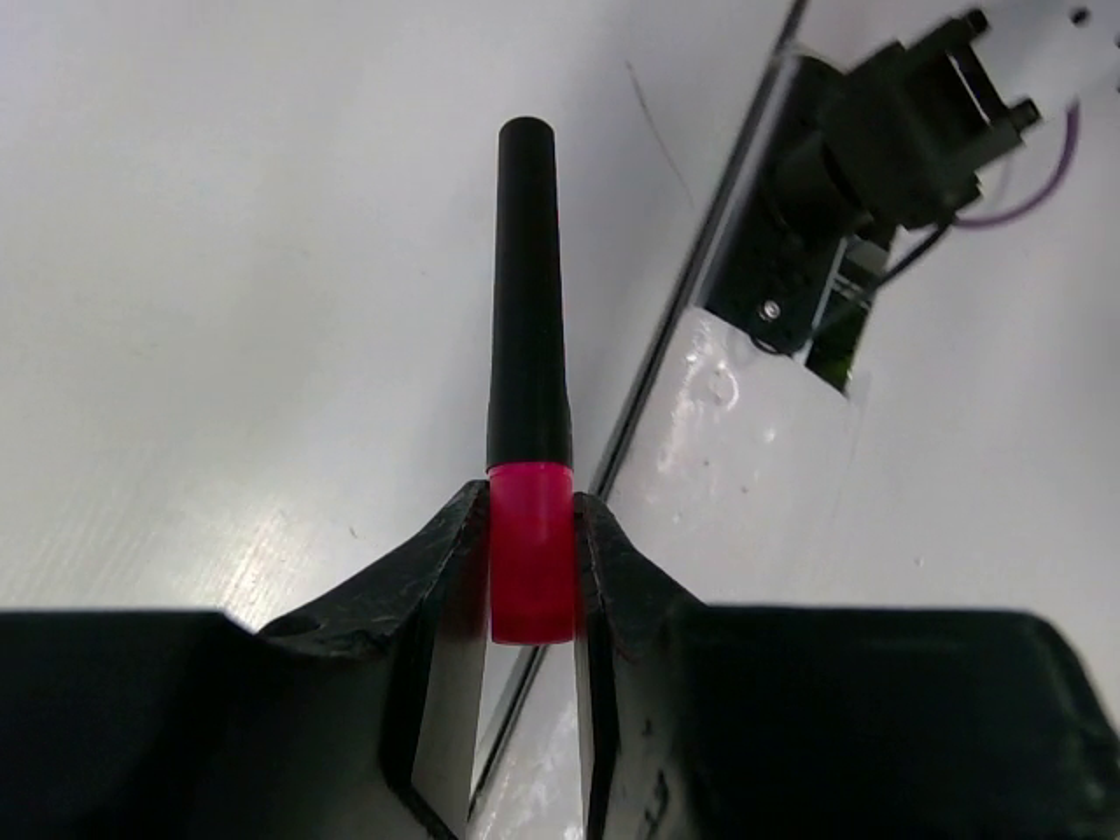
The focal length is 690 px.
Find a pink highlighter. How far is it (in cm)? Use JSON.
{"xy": [531, 415], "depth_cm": 14.2}
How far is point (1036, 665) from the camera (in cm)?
3.5
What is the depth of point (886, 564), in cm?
45.5
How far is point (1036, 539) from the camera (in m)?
0.495
